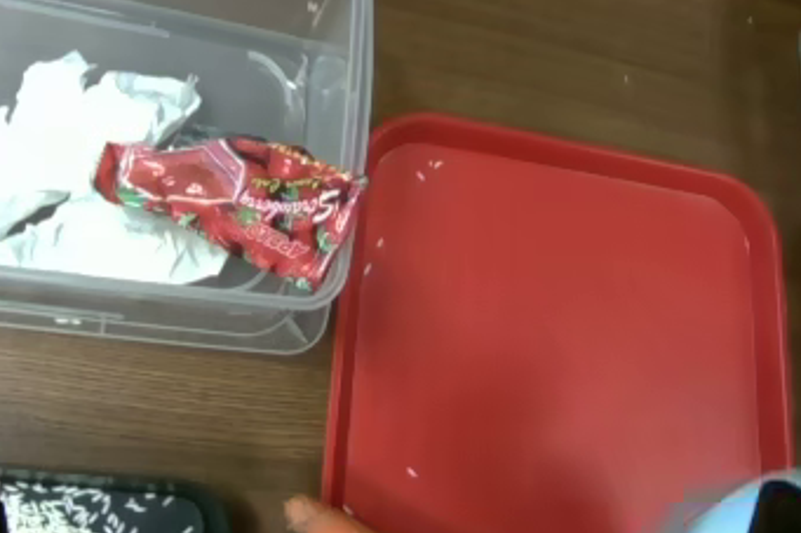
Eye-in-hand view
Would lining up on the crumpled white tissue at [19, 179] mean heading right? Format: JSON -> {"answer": false}
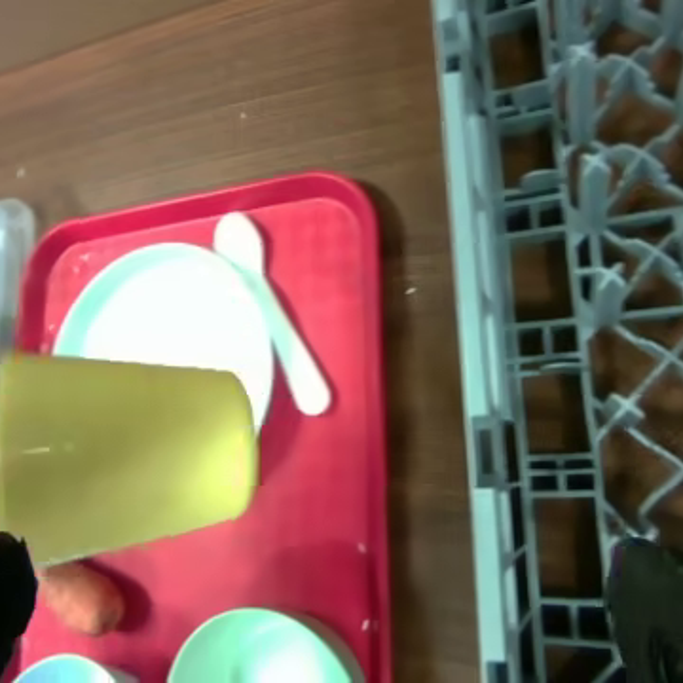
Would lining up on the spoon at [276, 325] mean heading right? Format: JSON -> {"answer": false}
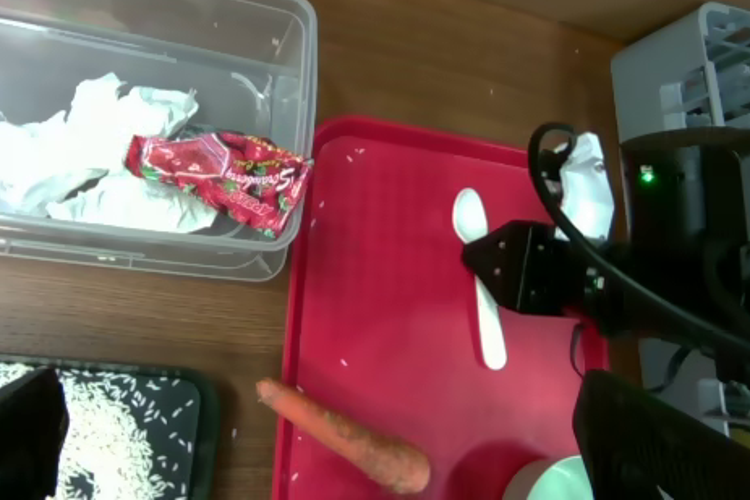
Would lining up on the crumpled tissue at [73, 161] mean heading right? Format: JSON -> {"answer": false}
